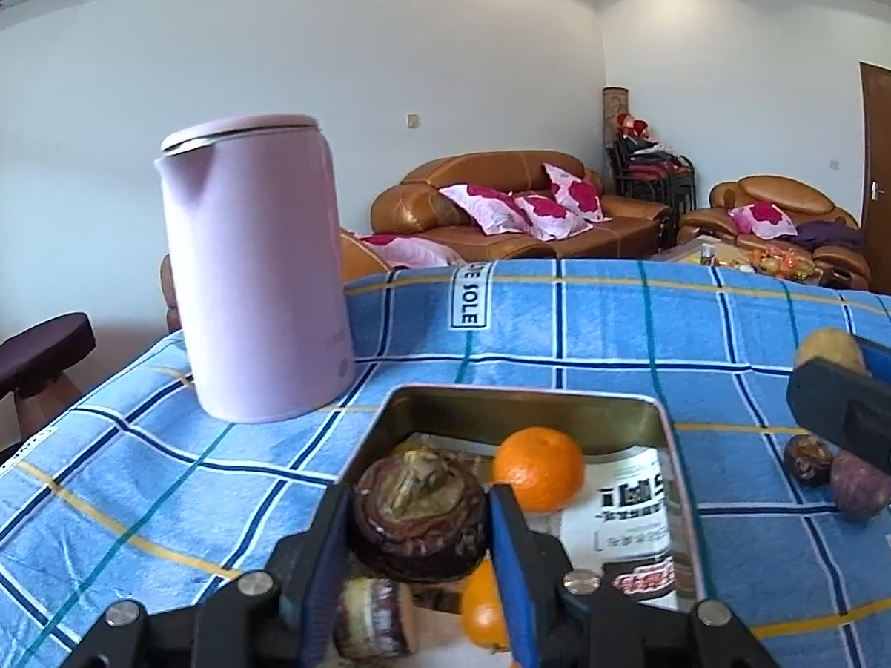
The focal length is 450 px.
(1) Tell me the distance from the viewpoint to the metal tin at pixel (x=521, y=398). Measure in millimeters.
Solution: Roughly 241 millimeters
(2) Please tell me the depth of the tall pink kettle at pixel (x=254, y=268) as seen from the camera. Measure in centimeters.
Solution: Roughly 27.6 centimeters
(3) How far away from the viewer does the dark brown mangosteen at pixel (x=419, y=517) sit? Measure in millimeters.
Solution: Roughly 103 millimeters
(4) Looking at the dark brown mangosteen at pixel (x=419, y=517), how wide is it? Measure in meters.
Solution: Roughly 0.034 meters
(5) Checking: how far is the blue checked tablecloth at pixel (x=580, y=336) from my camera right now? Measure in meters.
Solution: Roughly 0.355 meters
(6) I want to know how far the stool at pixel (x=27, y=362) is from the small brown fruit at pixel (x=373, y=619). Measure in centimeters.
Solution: Roughly 159.6 centimeters
